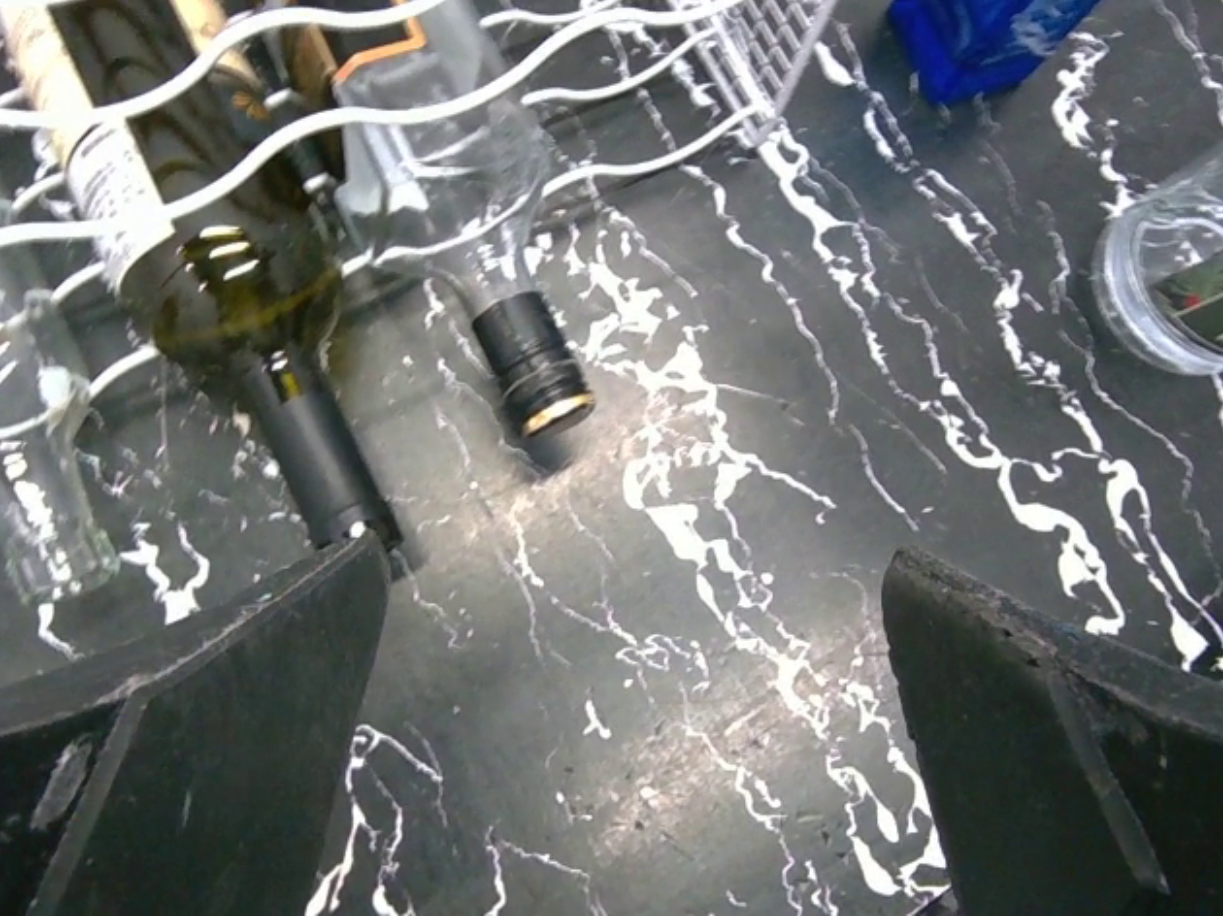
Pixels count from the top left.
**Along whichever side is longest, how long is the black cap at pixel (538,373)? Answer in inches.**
1.9 inches

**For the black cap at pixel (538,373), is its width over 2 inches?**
no

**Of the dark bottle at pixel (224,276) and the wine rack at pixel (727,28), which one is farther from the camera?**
the wine rack

